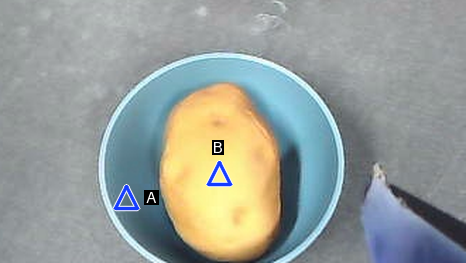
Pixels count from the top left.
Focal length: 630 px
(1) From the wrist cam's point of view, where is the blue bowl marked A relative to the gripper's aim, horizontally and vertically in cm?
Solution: 1.2 to the left, then 10.9 down
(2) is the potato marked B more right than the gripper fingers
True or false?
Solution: true
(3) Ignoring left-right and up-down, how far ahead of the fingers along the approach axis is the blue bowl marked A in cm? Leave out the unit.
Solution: 16.8
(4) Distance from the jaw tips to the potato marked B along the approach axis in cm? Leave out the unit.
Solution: 15.4
